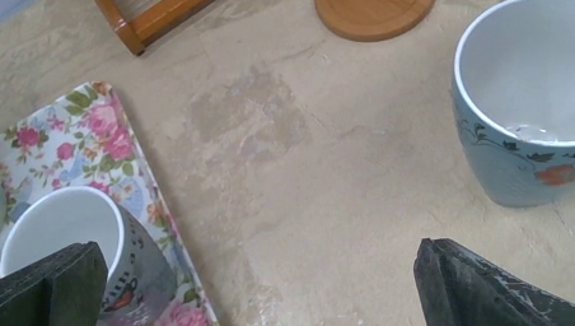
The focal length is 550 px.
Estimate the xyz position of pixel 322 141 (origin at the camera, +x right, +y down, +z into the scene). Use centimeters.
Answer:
(2.3, -1.4, 36.6)

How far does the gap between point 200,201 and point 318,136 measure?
90 millimetres

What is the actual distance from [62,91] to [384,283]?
0.302 m

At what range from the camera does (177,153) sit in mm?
391

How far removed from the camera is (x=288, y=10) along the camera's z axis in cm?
42.5

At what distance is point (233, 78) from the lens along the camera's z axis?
40.9cm

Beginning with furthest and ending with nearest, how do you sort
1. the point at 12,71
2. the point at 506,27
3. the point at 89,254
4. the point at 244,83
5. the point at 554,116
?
1. the point at 12,71
2. the point at 244,83
3. the point at 554,116
4. the point at 506,27
5. the point at 89,254

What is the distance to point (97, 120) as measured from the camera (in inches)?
16.52

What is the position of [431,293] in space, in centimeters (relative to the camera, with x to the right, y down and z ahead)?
(3.8, 3.4, 14.4)

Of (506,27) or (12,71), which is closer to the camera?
(506,27)

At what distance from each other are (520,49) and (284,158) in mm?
162

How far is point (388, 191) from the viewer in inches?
13.31

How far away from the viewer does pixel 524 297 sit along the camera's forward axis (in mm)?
100

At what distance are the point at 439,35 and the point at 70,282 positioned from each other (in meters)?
0.320

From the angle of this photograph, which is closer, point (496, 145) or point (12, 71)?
point (496, 145)

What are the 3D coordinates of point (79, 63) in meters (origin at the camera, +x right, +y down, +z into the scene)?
(-0.174, -0.084, 0.458)

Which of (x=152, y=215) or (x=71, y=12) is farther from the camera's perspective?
(x=71, y=12)

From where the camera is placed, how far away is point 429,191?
13.05 inches

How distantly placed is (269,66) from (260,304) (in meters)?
0.174

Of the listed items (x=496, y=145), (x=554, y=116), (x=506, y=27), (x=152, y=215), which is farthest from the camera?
(x=152, y=215)

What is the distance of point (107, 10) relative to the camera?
1.365ft

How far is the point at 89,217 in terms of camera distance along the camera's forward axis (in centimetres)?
29.0

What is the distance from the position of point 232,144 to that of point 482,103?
17.3 cm
